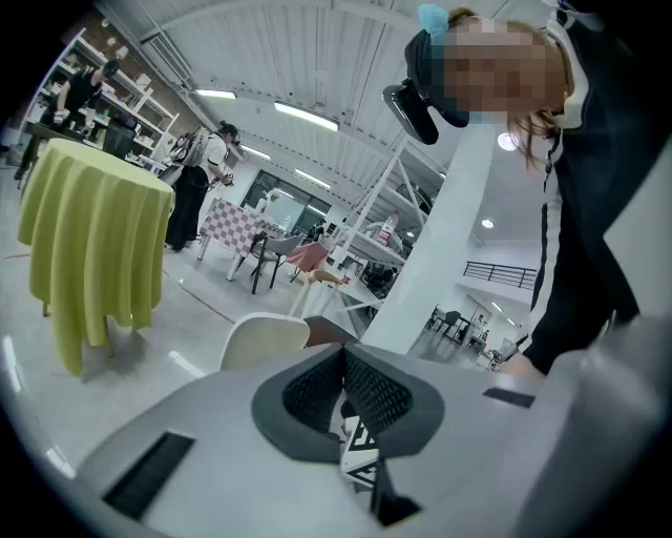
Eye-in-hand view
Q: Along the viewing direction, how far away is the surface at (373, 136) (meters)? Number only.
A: 2.18
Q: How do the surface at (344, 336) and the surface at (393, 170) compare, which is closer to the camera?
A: surface at (344, 336)
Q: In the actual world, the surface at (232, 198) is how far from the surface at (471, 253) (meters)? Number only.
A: 10.31
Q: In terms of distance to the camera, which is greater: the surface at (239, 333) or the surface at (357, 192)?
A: surface at (357, 192)
